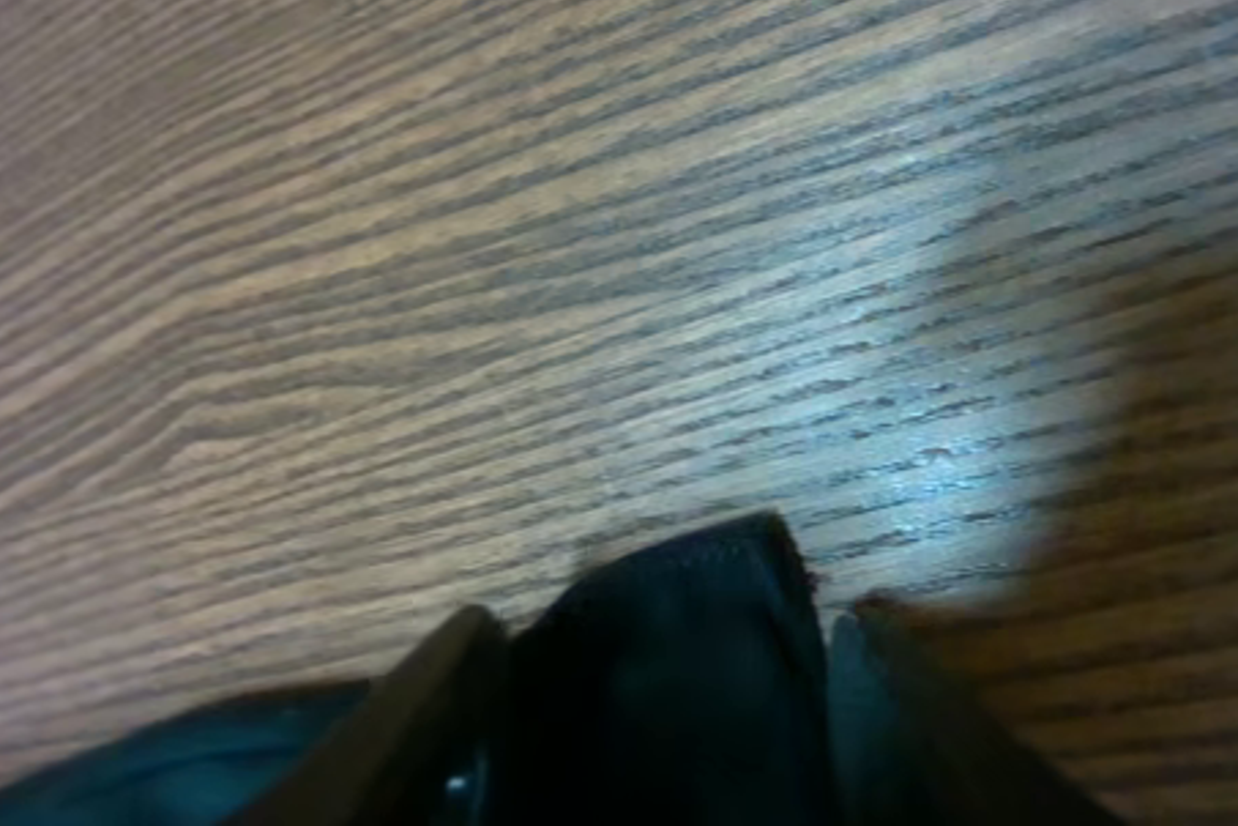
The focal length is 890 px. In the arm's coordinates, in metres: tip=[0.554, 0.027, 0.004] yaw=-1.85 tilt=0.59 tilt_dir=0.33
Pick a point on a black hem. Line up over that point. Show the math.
Black hem: pixel (676, 717)
Where the gripper would land: (701, 626)
Error right in the image ≈ -0.004 m
Error up in the image ≈ -0.012 m
Image right, in the arm's axes = (cos(yaw), sin(yaw)) = (cos(-1.85), sin(-1.85)) = (-0.276, -0.961)
Image up, in the arm's axes = (-sin(yaw), cos(yaw)) = (0.961, -0.276)
Move = error right · image right + error up · image up = -0.004 · (-0.276, -0.961) + (-0.012) · (0.961, -0.276) = (-0.010, 0.007) m
New position = tip + move = (0.554, 0.027) + (-0.010, 0.007) = (0.544, 0.034) m
Distance to move = √((-0.010)² + 0.007²) = 0.012 m
Lined up before moving (within 0.02 m)? 0.012 < 0.02, so yes
